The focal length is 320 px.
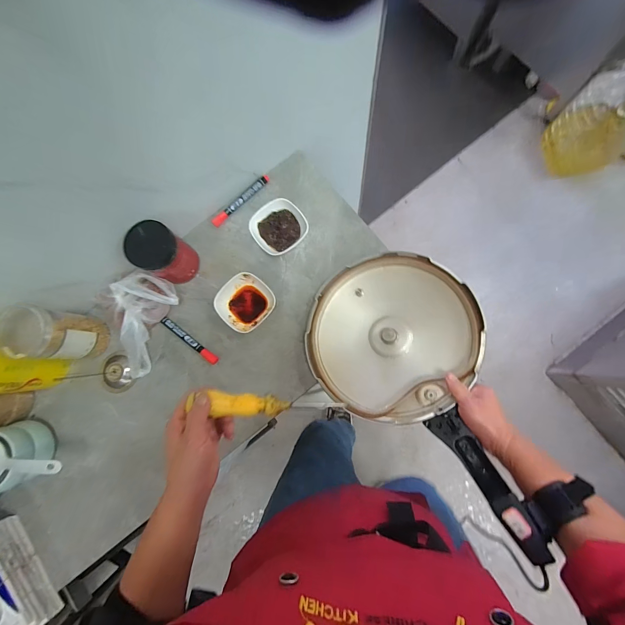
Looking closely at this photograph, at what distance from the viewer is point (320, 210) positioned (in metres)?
0.646

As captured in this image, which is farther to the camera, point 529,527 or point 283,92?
point 283,92

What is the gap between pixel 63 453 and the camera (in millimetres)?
622

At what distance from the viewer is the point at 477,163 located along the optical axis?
4.655ft

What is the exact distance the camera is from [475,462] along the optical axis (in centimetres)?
46.0

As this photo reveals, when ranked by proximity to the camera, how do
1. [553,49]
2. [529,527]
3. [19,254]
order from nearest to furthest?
[529,527]
[19,254]
[553,49]

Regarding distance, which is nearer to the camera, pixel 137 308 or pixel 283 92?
pixel 137 308

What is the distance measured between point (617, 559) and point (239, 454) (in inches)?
47.49

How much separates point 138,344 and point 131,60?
45.9 cm

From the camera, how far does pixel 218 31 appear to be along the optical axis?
0.566 metres

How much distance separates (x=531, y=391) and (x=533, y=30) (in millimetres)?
1432

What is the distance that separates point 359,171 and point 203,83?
427 mm

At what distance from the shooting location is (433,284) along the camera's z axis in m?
0.551

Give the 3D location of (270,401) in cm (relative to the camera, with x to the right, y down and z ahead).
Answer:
(-5.3, 11.3, 41.3)

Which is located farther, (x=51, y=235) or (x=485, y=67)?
(x=485, y=67)

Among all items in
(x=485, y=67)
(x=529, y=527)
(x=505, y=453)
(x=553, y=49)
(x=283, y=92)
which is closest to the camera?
(x=529, y=527)

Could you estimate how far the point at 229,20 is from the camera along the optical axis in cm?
56.7

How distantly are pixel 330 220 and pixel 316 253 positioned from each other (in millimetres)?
74

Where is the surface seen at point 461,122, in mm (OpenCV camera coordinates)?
(774, -991, 1684)

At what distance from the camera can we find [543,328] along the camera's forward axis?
1311 millimetres

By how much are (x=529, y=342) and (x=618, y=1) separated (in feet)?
3.899

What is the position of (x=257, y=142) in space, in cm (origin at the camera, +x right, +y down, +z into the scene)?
(-11.9, -36.6, 69.7)

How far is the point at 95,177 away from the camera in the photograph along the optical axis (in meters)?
0.544
